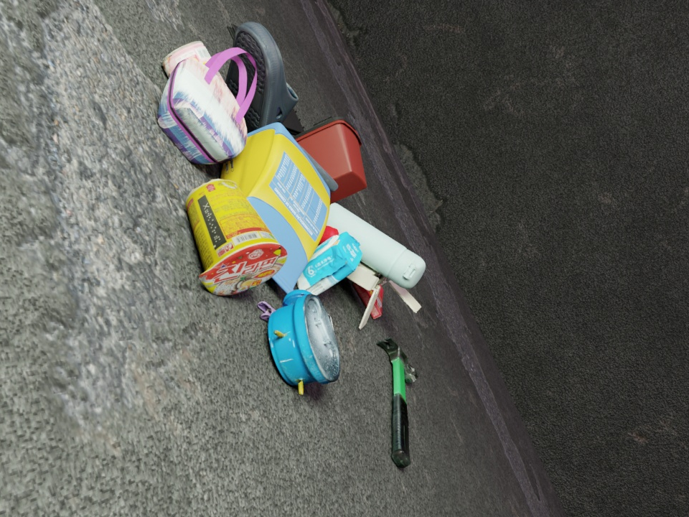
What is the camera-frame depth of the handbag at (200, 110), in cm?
87.3
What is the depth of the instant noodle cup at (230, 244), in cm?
77.1
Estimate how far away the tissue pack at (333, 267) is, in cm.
107.5
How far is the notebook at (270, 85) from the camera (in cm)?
140.6
